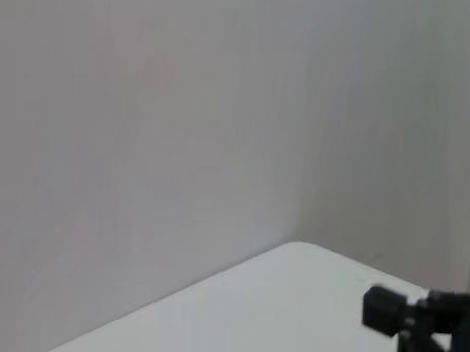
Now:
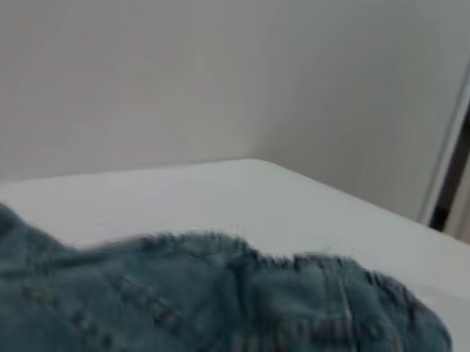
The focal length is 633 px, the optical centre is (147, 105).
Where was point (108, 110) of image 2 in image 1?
[126, 253]
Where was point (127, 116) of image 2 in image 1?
[147, 251]
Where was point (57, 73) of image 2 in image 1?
[64, 237]
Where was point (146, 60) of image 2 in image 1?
[158, 191]
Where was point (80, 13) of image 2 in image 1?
[79, 171]
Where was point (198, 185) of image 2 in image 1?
[234, 309]
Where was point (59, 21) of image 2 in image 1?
[57, 187]
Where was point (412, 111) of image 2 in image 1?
[456, 141]
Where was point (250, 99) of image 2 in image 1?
[278, 189]
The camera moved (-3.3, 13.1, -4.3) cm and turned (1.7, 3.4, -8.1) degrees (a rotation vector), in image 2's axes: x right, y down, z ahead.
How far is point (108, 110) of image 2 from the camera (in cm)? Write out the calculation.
In image 1: (126, 253)
Lens distortion: small
Without the rotation = (126, 253) rotated by (-1.7, -3.4, 8.1) degrees = (66, 266)
Disparity in y = 266 - 110 = 156 px
Pixels from centre = 266 - 105 = 161 px
Depth = (focal length * move down - pixels from centre * move ahead) / disparity = (633 * 13.1 - 161 * (-4.3)) / 156 = (8292.3 - (-692.3)) / 156 = 8984.6 / 156 = 57.6 cm
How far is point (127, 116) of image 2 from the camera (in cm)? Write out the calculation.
In image 1: (147, 251)
Lens distortion: small
Without the rotation = (147, 251) rotated by (-1.7, -3.4, 8.1) degrees = (87, 267)
Disparity in y = 267 - 116 = 151 px
Pixels from centre = 267 - 105 = 162 px
Depth = (focal length * move down - pixels from centre * move ahead) / disparity = (633 * 13.1 - 162 * (-4.3)) / 151 = (8292.3 - (-696.6)) / 151 = 8988.9 / 151 = 59.5 cm
